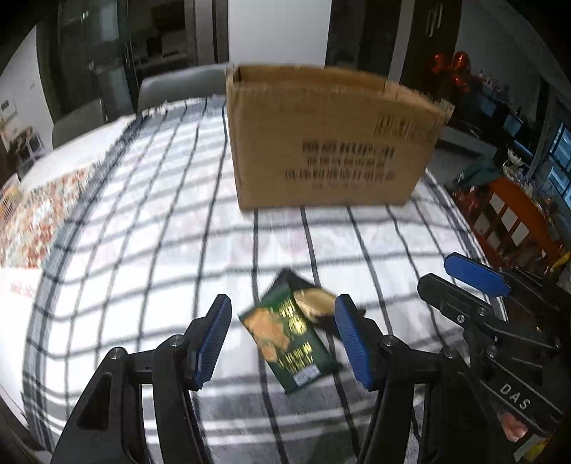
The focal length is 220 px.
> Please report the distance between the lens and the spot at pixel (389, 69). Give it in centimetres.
175.2 centimetres
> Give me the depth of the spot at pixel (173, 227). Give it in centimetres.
24.7 centimetres
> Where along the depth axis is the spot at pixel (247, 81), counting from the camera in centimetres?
24.2 centimetres
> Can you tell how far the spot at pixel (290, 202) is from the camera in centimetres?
25.8 centimetres
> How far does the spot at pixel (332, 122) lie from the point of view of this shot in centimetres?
17.4 centimetres
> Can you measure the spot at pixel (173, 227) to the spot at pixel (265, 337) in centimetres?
17.3 centimetres
